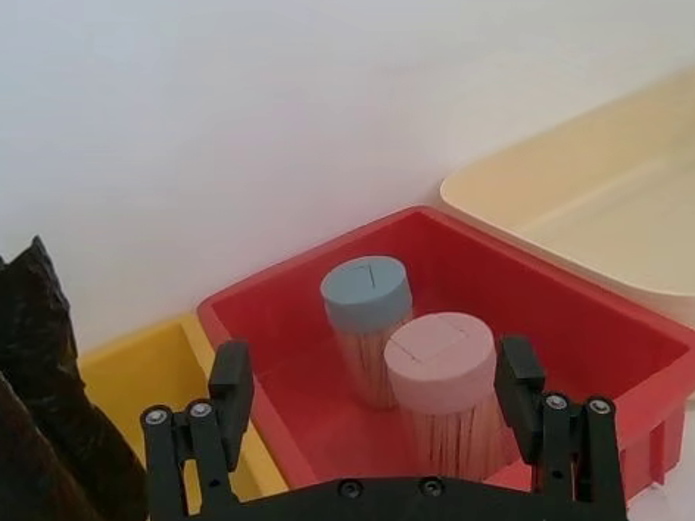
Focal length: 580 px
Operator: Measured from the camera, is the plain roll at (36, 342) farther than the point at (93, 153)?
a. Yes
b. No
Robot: b
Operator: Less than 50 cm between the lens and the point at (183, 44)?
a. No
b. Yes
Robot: b
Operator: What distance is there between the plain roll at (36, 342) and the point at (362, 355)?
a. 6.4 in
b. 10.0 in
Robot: a
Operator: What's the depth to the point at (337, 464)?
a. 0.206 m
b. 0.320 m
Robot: b
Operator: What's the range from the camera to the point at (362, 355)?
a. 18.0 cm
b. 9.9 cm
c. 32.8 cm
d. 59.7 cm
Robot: c
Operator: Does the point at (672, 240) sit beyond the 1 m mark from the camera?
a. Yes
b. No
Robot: b
